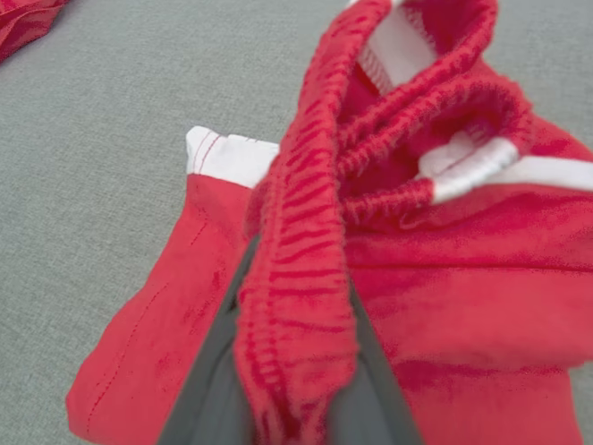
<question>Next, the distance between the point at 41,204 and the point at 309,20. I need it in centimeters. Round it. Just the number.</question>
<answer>21</answer>
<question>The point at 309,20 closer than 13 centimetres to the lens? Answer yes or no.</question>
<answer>no</answer>
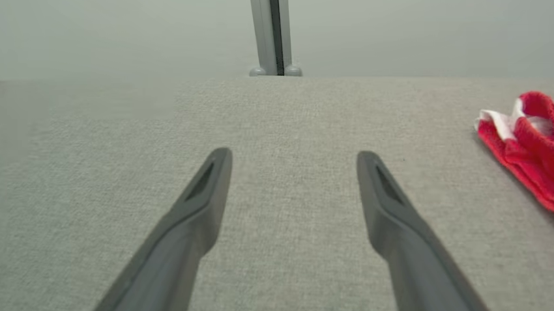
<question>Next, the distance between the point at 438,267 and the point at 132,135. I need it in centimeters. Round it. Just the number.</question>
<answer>28</answer>
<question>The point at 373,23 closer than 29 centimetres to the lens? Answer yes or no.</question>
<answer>no</answer>
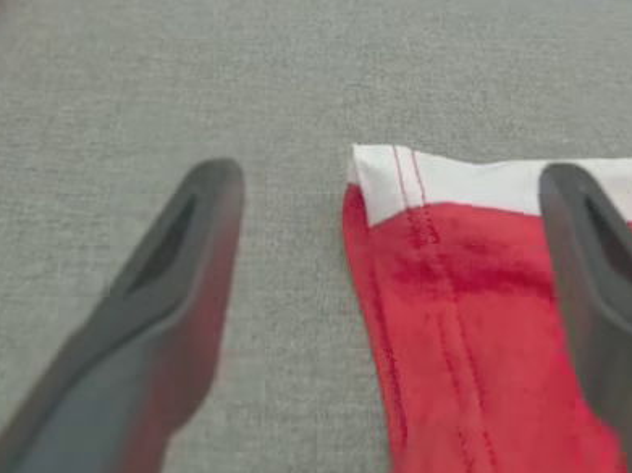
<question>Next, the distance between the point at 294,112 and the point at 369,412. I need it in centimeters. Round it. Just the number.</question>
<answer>12</answer>
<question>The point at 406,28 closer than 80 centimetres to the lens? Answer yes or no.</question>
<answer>yes</answer>
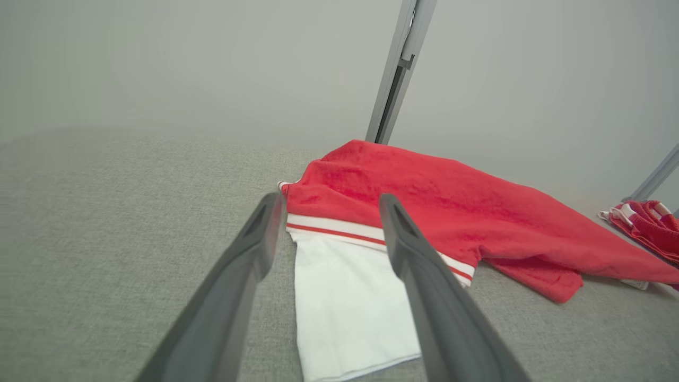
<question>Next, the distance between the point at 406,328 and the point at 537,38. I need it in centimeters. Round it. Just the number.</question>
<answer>76</answer>
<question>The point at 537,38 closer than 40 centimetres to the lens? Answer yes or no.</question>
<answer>no</answer>
